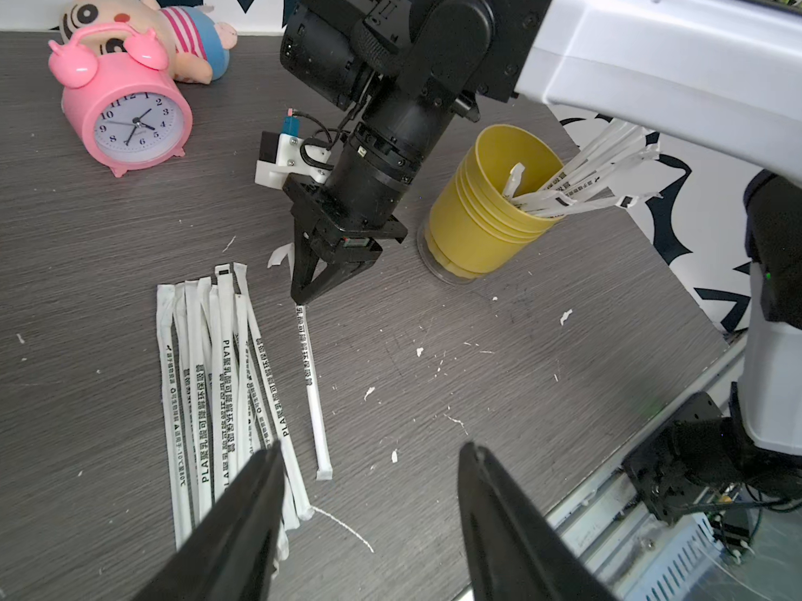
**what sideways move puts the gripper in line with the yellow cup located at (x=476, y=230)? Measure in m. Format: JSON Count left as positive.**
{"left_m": -0.115}

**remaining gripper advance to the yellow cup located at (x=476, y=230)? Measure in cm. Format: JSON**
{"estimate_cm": 28.9}

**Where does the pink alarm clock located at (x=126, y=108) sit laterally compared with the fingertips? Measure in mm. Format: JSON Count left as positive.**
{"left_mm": 230}

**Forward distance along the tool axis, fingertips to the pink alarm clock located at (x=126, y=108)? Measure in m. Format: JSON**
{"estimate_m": 0.310}

